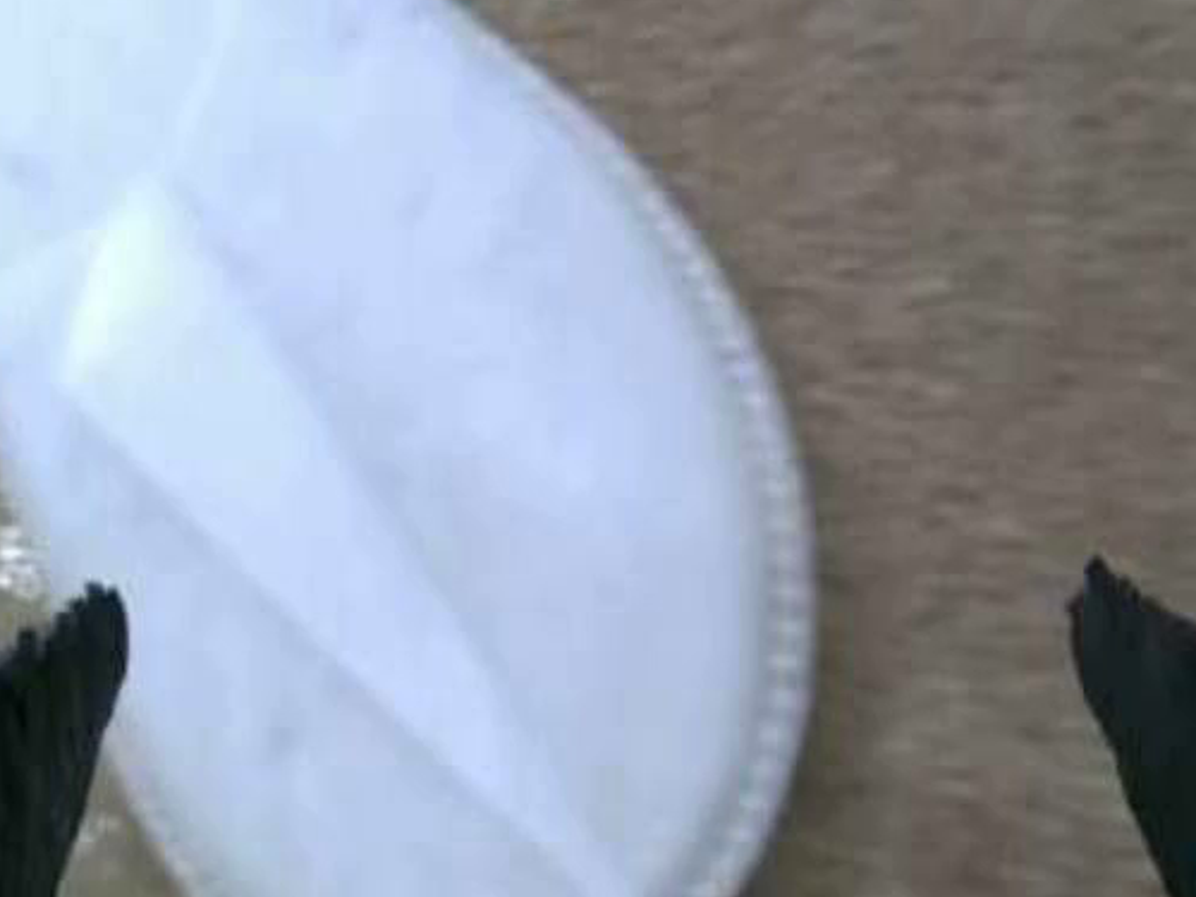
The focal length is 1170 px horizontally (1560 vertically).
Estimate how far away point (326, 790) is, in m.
0.172
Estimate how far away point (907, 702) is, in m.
0.161
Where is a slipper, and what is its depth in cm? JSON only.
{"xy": [367, 462], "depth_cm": 17.8}
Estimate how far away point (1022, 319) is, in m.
0.165
